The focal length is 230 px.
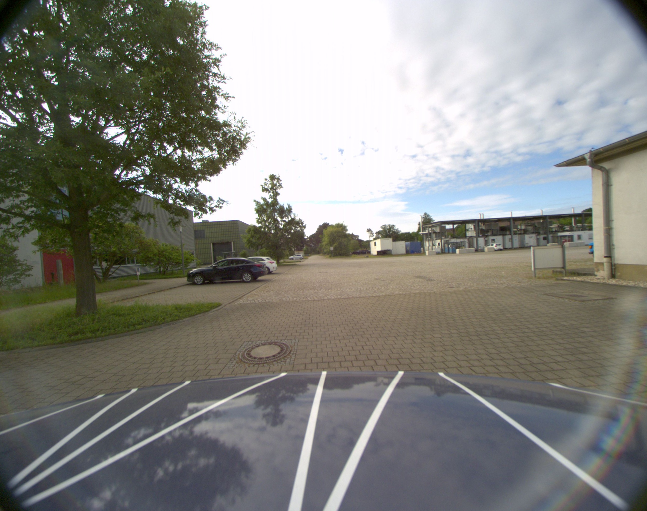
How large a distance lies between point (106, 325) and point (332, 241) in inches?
2262

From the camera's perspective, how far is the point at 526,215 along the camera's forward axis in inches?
1909

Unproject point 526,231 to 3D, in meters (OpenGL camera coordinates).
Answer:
(49.28, 6.47, -55.55)

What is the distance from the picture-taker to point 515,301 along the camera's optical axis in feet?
20.9

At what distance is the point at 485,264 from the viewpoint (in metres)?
17.6

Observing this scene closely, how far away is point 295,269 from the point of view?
82.8ft

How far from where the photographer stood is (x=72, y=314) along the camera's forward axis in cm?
567

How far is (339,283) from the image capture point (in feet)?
39.8

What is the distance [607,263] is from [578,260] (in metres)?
12.4

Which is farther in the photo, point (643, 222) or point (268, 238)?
point (268, 238)

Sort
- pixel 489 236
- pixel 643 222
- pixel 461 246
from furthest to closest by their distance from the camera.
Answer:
pixel 489 236 > pixel 461 246 > pixel 643 222

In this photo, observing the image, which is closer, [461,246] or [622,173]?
[622,173]

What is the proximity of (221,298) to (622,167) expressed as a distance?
552 inches

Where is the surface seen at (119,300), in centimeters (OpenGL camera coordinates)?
(-836, -171, -923)

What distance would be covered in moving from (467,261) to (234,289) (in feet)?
68.1

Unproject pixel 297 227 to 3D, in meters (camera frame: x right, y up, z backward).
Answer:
(-4.04, 4.42, -33.44)

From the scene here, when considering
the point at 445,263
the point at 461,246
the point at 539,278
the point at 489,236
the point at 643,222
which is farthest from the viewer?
the point at 489,236

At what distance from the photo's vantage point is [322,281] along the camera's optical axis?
12968mm

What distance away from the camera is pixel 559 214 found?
48.8 m

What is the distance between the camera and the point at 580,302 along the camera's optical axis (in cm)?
573

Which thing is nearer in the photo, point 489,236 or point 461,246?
point 461,246

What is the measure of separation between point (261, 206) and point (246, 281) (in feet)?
70.2

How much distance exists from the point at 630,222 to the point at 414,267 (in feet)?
42.6
